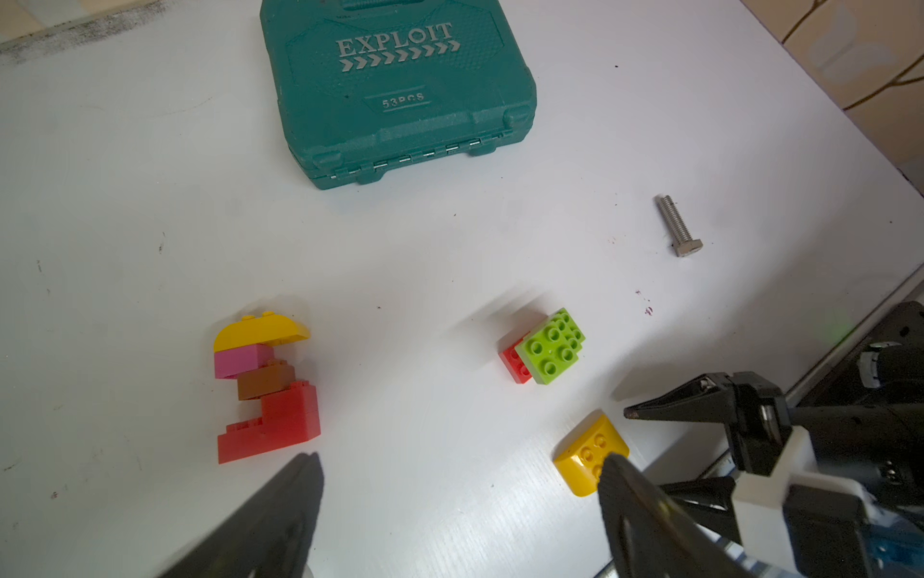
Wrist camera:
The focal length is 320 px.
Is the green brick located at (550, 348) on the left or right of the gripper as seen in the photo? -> right
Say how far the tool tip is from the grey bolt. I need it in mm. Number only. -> 345
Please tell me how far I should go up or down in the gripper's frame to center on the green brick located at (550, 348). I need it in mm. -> down 62
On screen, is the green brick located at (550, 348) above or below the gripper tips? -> above
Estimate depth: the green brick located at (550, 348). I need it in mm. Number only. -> 247
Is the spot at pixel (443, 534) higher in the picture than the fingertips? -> no
